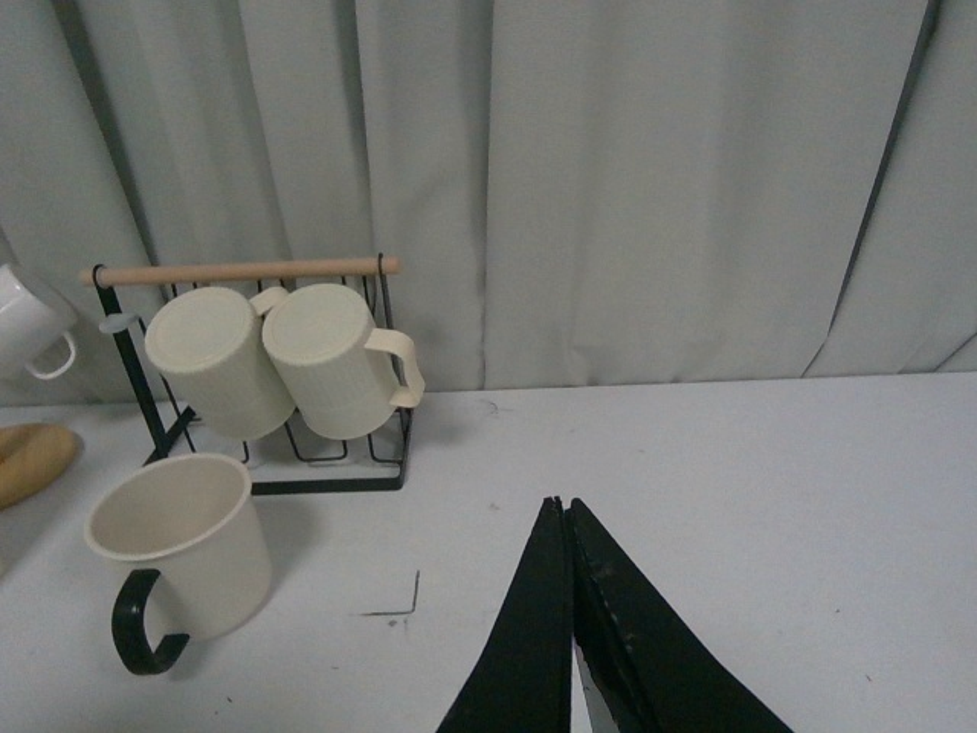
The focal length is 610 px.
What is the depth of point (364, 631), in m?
0.385
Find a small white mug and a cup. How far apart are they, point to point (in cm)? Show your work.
Small white mug: pixel (35, 313), depth ~ 46.8 cm
Cup: pixel (174, 553), depth ~ 32.8 cm
Difference in the image plane ~ 23.2 cm
Depth difference = 46.8 - 32.8 = 14.0 cm
Distance = sqrt(difference in the image plane**2 + depth difference**2) = sqrt(23.2**2 + 14.0**2) = 27.1 cm
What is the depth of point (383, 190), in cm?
47.8
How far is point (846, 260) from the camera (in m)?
0.533
